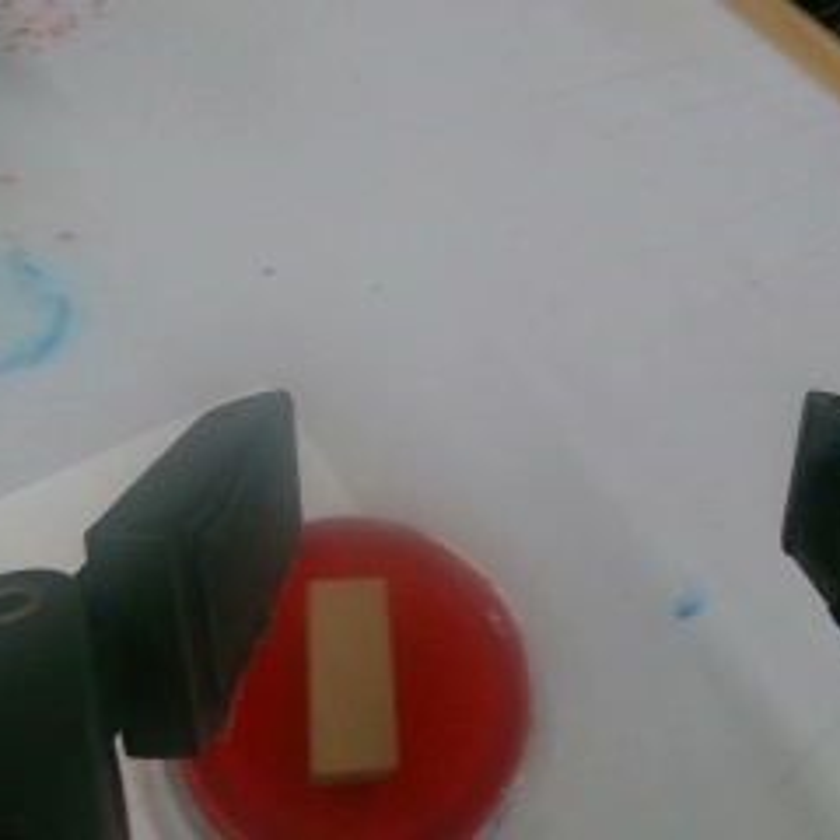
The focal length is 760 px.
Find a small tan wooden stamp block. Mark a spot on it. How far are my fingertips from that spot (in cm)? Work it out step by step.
Where the fingertips would meet: pixel (545, 464), depth ≈ 11.2 cm
Small tan wooden stamp block: pixel (351, 680), depth ≈ 13.7 cm
Ahead = object depth − fingertip depth = 13.7 − 11.2 = 2.5 cm
Right of the fingertips ≈ -3.3 cm
Down from the fingertips ≈ 4.1 cm
Distance = √(ahead² + right² + down²) = √(2.5² + (-3.3)² + 4.1²) = 5.8 cm
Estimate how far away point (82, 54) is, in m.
0.268
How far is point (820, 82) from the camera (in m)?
0.397
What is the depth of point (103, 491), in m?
0.183
